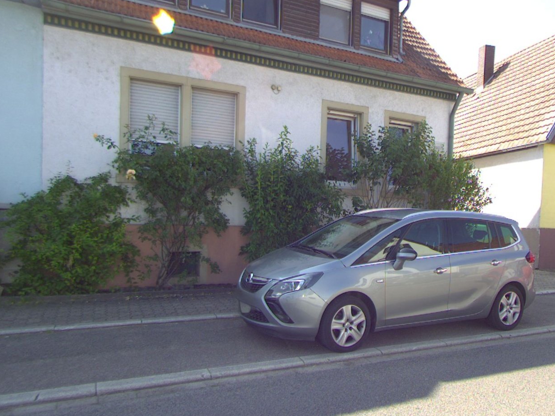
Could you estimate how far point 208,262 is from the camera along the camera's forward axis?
8584 mm

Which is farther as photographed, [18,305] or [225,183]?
[225,183]

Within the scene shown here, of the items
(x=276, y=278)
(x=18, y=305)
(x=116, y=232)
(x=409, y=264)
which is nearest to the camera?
(x=276, y=278)

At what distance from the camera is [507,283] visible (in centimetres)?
609

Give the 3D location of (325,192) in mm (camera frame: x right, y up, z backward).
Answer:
(940, 300, -8647)

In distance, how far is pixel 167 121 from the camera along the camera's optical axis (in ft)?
28.2

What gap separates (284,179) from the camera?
8445 mm

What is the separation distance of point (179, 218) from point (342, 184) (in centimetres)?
381

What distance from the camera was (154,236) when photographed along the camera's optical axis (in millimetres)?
8316

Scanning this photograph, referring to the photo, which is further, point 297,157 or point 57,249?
point 297,157

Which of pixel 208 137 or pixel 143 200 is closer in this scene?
pixel 143 200

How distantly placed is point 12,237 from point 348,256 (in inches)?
221

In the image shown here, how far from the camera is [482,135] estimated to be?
1512 centimetres

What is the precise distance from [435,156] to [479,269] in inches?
213

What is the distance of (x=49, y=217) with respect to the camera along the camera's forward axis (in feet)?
24.3

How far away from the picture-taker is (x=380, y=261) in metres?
5.20

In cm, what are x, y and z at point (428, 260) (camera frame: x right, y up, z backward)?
(194, -64, -553)

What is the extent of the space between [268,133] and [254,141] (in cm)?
35

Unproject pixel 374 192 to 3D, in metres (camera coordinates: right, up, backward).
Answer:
(2.25, 0.34, -10.11)

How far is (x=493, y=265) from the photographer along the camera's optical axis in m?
5.93

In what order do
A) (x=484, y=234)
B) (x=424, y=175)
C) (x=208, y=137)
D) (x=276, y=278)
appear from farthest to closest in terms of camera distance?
(x=424, y=175), (x=208, y=137), (x=484, y=234), (x=276, y=278)

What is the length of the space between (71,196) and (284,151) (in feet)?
12.8

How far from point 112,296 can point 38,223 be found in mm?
1610
